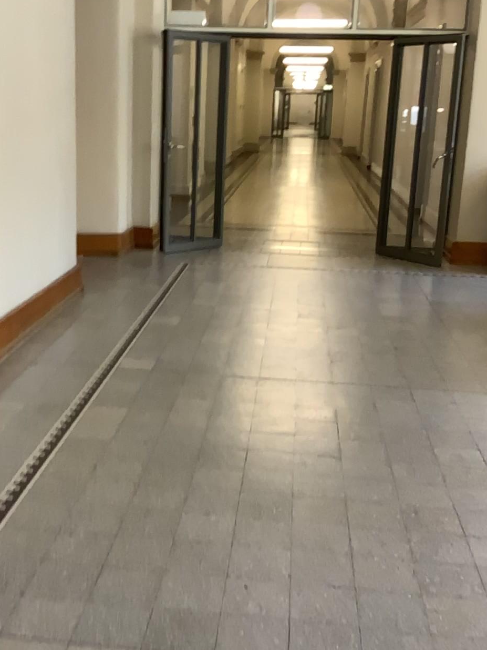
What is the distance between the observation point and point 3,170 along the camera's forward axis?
4658mm

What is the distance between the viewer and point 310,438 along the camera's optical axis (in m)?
3.82

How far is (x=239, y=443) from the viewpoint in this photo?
3.73m

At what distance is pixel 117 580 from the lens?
2640 mm

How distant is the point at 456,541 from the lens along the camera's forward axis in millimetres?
2981

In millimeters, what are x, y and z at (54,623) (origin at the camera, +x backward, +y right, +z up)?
(-2413, -542, -856)

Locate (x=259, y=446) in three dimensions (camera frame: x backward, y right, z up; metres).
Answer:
(-3.70, 0.07, -0.53)

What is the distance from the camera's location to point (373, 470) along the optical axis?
3.52 m

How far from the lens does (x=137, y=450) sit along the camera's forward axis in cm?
359

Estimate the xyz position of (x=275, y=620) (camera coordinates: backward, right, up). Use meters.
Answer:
(-2.49, 0.09, -0.86)

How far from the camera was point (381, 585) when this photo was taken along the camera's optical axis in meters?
2.70

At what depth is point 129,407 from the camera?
4.07 metres
